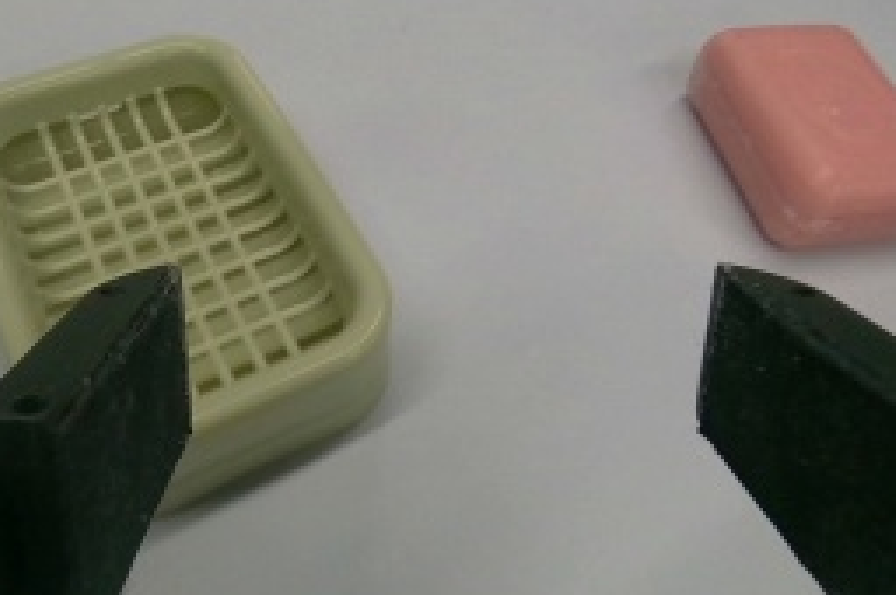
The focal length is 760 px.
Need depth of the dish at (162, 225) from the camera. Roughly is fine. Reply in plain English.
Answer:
Looks like 203 millimeters.
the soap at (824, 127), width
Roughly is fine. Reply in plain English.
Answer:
My estimate is 55 millimeters.
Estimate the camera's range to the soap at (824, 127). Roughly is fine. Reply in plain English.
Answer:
Roughly 224 millimeters.
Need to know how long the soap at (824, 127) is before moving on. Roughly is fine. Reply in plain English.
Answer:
Approximately 80 millimeters.
